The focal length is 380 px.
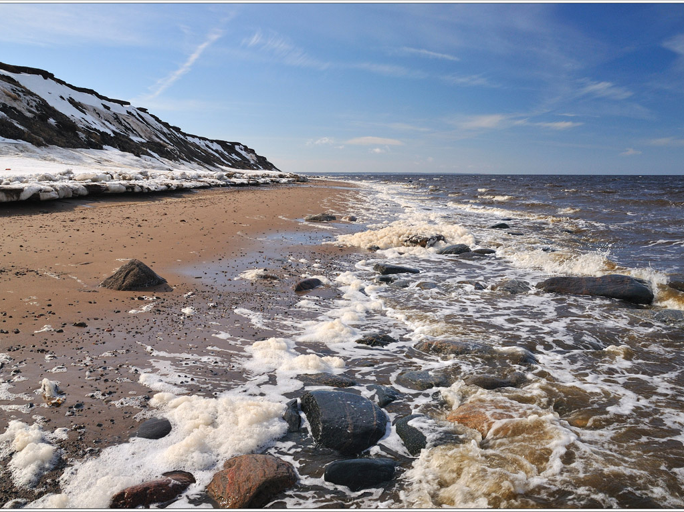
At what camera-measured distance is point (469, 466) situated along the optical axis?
2.76 m

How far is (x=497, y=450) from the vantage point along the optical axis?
2.96 meters

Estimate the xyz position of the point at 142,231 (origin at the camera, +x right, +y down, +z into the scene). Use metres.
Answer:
(-5.28, -0.65, 9.95)

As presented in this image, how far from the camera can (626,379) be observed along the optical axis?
13.7 feet

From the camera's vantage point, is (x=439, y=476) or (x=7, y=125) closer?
(x=439, y=476)

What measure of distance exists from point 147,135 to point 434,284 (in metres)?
52.4

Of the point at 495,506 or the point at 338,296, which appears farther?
the point at 338,296

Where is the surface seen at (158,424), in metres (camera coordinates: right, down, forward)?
(-1.49, 1.37, 3.05)

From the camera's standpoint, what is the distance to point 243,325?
16.9 ft

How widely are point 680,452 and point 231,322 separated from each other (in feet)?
15.9

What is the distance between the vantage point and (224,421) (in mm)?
3110

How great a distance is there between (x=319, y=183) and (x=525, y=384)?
4443cm

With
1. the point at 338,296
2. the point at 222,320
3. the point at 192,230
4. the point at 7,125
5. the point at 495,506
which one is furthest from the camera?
the point at 7,125

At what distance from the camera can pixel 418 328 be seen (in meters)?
5.36

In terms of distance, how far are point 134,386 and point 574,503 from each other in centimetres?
370

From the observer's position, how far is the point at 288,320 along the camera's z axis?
17.8 feet

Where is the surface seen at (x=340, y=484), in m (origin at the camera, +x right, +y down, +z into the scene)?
(-0.01, 1.62, 2.64)

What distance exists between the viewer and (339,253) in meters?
9.80

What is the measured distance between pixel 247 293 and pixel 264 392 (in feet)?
9.50

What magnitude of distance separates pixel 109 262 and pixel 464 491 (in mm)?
7069

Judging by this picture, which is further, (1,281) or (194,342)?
(1,281)

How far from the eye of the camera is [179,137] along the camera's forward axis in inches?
2445

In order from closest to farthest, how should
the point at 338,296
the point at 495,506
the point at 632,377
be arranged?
the point at 495,506 → the point at 632,377 → the point at 338,296
